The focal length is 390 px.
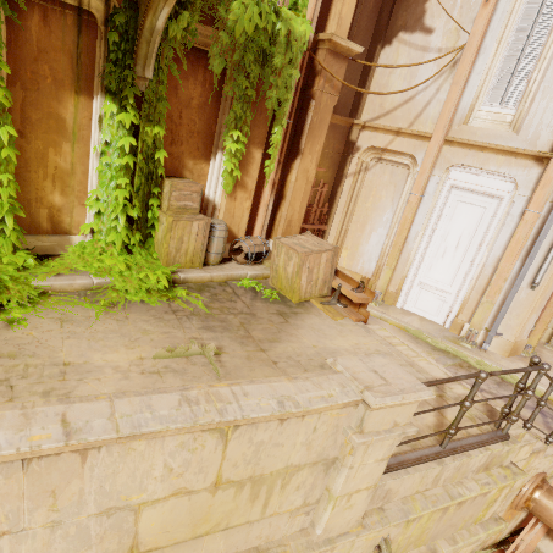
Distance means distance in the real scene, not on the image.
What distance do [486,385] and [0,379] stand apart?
896cm

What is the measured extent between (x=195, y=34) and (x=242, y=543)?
6.72 m

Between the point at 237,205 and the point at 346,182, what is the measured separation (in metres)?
4.91

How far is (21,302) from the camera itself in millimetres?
4730

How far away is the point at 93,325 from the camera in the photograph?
4.83 metres

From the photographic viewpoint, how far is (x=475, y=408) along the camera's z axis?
5396 millimetres

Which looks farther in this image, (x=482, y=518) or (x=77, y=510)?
(x=482, y=518)

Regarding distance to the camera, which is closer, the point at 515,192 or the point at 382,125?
the point at 515,192

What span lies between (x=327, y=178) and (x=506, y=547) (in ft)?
29.7

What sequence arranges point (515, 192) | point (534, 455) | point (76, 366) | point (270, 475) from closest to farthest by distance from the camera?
point (270, 475) < point (76, 366) < point (534, 455) < point (515, 192)

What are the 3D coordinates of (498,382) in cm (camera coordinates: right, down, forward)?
(477, 233, 908)

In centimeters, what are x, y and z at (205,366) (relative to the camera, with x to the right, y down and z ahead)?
(-88, 110, 465)

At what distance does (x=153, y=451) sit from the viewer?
2163 mm

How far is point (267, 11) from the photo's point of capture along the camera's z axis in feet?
21.1

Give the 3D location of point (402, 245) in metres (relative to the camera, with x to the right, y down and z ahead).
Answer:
(3.28, -0.80, 10.93)

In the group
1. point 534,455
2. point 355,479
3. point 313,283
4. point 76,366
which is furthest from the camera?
point 313,283

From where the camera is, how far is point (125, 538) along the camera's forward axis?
7.71 ft

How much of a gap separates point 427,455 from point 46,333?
445cm

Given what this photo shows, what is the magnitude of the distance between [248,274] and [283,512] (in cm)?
500

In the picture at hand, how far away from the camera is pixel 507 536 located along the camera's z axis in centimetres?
695

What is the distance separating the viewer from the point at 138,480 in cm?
220

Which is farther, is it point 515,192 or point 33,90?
point 515,192

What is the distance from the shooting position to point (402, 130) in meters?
10.6
